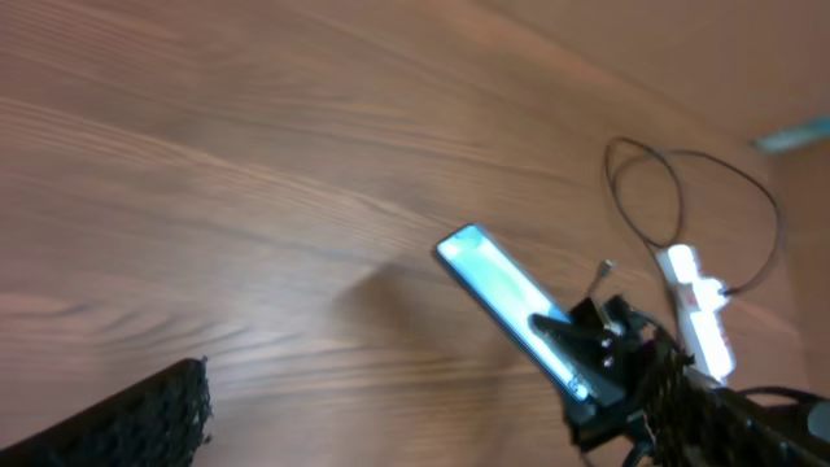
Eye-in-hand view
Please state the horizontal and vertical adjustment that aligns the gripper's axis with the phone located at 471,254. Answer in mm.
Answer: It's 44 mm to the right and 90 mm down.
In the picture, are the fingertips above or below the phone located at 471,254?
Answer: In the picture, the fingertips are below the phone located at 471,254.
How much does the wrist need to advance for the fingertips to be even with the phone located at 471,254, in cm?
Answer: 22.3 cm from the fingertips.
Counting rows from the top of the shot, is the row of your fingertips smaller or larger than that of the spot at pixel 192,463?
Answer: The row number is smaller for the fingertips.
